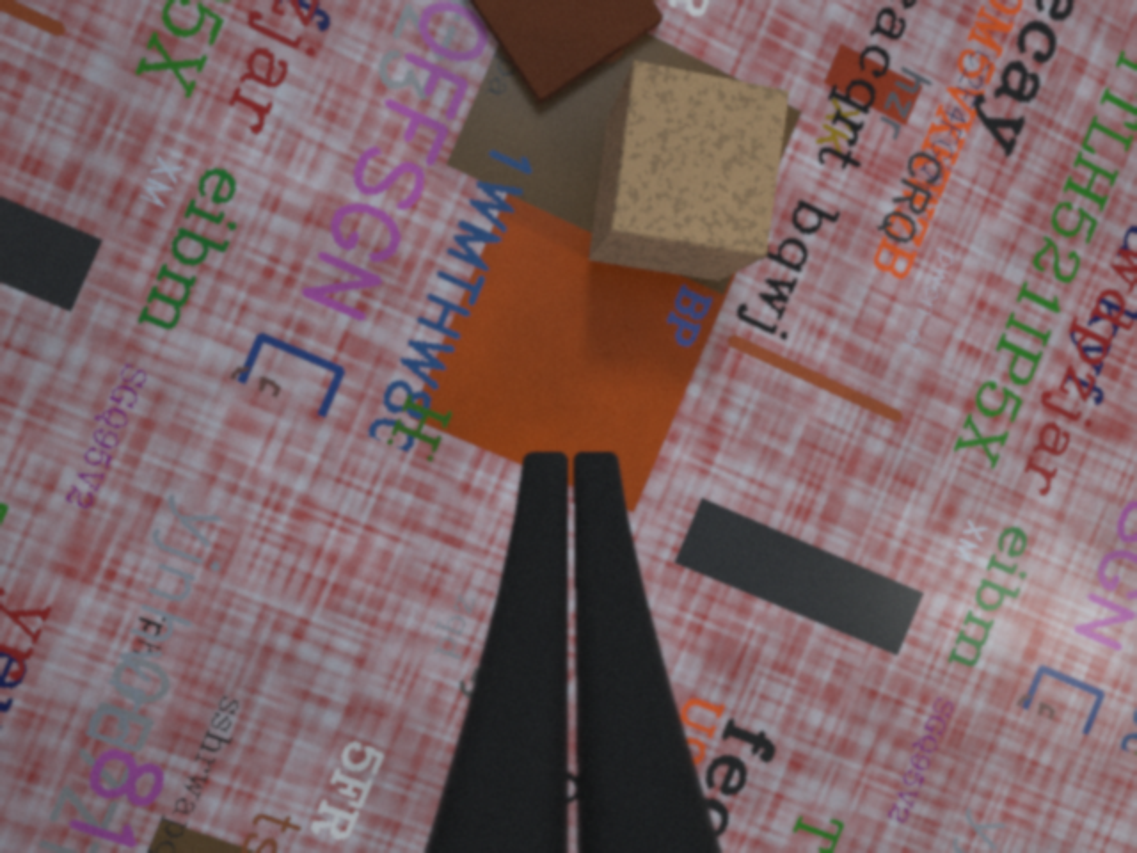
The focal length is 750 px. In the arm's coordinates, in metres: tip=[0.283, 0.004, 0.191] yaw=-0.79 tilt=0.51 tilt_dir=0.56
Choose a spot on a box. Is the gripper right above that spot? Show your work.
Box: pixel (688, 173)
Where the gripper would land: (508, 423)
Error right in the image: about 0.064 m
Error up in the image: about 0.093 m
Image right, in the arm's axes = (cos(yaw), sin(yaw)) = (cos(-0.79), sin(-0.79)) = (0.704, -0.710)
Image up, in the arm's axes = (-sin(yaw), cos(yaw)) = (0.710, 0.704)
Move = error right * image right + error up * image up = 0.064 * (0.704, -0.710) + 0.093 * (0.710, 0.704) = (0.111, 0.020) m
Target = tip + move = (0.283, 0.004) + (0.111, 0.020) = (0.394, 0.024) m
Distance to move = sqrt(0.111^2 + 0.020^2) = 0.113 m
Lined up (within 0.02 m)? 0.113 >= 0.02, so no
